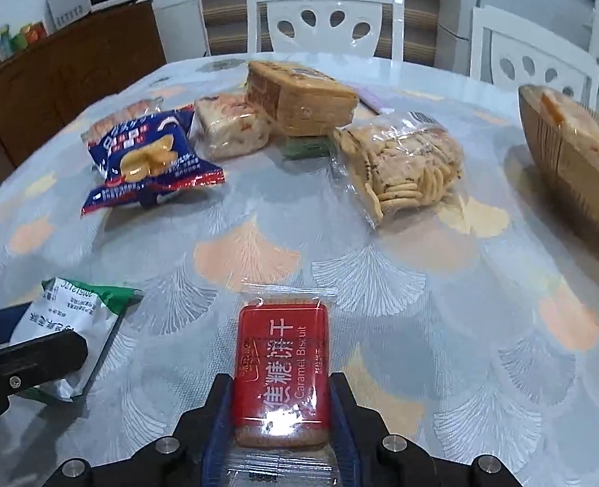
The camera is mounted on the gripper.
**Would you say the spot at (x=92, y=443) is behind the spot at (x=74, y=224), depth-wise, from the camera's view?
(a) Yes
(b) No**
b

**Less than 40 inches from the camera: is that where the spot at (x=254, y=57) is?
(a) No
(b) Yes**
b

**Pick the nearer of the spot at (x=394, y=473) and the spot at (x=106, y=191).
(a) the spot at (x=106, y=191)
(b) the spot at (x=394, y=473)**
b

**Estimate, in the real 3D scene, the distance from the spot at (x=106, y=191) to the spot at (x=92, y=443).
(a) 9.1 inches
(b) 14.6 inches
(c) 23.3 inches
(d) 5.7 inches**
d

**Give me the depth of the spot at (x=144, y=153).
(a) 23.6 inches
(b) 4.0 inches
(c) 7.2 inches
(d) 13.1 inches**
c

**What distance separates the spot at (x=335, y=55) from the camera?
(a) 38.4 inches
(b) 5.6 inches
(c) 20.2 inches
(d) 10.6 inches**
c

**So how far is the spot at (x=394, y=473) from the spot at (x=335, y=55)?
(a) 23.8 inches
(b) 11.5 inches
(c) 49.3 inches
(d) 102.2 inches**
a

